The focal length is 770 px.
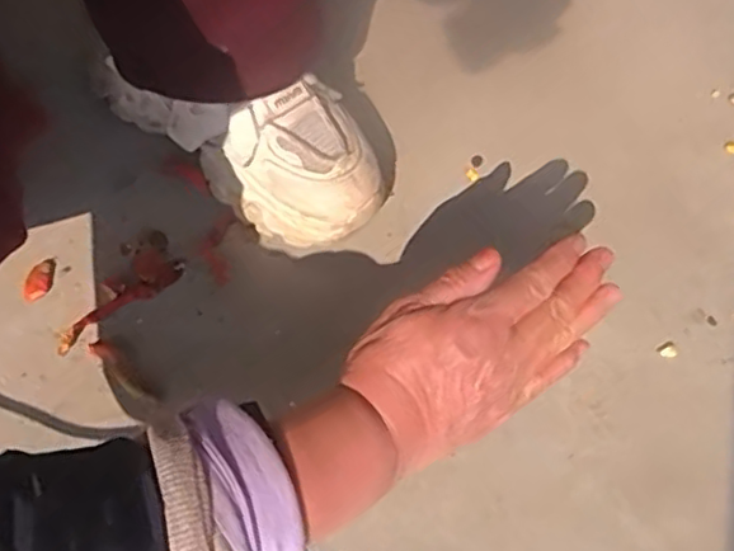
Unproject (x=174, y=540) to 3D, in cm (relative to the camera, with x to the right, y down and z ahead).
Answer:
(-7.2, 9.9, 28.7)

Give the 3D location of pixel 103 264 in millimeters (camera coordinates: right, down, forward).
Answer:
(-185, -8, 541)

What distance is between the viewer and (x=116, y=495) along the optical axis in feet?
0.949

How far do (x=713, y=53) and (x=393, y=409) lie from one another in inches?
19.30

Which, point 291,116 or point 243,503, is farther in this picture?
point 291,116

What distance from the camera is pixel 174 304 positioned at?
534 millimetres

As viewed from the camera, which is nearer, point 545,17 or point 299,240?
point 299,240

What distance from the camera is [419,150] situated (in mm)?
605

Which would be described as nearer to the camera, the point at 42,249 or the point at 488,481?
the point at 488,481

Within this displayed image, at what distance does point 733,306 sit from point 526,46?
284mm

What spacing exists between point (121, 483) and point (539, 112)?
46.0cm

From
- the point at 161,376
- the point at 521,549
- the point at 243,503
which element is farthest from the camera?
the point at 161,376

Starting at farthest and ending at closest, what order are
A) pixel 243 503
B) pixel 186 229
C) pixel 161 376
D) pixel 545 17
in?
pixel 545 17 > pixel 186 229 > pixel 161 376 > pixel 243 503

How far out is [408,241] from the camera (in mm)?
563

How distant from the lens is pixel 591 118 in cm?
63.2

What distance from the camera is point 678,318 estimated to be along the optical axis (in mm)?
536

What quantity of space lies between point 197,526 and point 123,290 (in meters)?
0.276

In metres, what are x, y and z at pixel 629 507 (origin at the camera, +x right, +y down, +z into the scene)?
(0.160, 0.141, 0.469)

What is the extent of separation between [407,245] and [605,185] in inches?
6.49

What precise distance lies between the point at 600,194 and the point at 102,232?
0.372m

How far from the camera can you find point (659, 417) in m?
0.498

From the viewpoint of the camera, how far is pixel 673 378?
0.513 metres

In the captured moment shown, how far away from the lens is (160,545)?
28.4 cm
